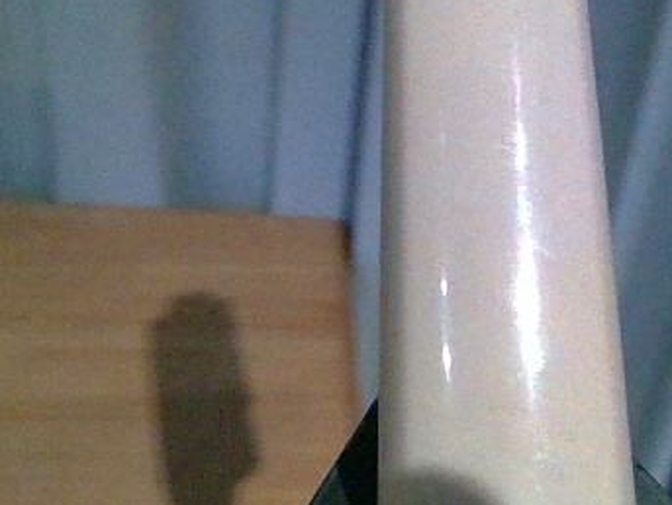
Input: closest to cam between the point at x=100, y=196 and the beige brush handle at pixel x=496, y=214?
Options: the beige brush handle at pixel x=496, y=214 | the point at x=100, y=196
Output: the beige brush handle at pixel x=496, y=214
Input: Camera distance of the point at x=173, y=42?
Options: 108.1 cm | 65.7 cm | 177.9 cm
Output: 65.7 cm
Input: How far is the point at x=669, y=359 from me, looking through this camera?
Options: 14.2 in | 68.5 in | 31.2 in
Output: 31.2 in
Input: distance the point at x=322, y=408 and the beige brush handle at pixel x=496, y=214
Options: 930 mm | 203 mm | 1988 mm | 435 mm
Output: 435 mm
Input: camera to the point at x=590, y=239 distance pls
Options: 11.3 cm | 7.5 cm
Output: 7.5 cm
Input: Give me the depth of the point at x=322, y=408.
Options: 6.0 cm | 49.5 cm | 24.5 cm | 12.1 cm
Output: 49.5 cm
